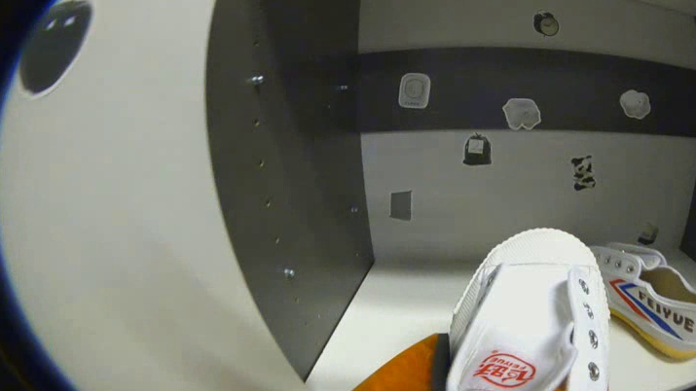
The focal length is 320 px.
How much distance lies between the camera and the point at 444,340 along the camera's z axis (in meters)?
0.12

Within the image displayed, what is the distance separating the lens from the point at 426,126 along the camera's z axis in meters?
0.37

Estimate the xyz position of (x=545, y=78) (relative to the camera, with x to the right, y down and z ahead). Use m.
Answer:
(0.224, -0.165, 0.291)

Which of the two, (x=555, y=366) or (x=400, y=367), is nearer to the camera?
(x=555, y=366)

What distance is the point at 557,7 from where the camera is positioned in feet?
0.83

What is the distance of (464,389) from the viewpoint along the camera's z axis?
0.270 ft

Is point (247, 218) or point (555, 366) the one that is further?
point (247, 218)

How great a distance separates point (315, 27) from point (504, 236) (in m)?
0.37

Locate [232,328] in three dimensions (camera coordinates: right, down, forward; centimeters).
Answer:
(-6.8, 7.7, 14.5)

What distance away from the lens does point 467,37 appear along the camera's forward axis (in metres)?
0.32

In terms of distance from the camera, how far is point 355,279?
15.12 inches

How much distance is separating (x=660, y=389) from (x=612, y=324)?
0.365 feet

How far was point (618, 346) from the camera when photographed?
17.8 centimetres

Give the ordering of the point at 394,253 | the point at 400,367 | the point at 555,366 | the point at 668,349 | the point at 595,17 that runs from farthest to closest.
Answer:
the point at 394,253
the point at 595,17
the point at 668,349
the point at 400,367
the point at 555,366

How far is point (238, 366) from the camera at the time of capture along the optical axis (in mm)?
141

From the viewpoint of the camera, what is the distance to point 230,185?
0.17 metres

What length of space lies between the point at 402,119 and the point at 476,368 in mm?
346

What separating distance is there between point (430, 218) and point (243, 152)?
0.29m

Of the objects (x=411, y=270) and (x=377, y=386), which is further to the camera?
(x=411, y=270)

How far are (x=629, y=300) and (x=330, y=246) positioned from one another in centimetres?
31.0

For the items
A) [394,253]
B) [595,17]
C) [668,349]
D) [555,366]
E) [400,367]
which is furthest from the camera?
[394,253]

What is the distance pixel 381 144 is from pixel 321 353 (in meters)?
0.29

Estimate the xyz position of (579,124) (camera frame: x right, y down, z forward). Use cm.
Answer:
(27.3, -10.1, 29.0)
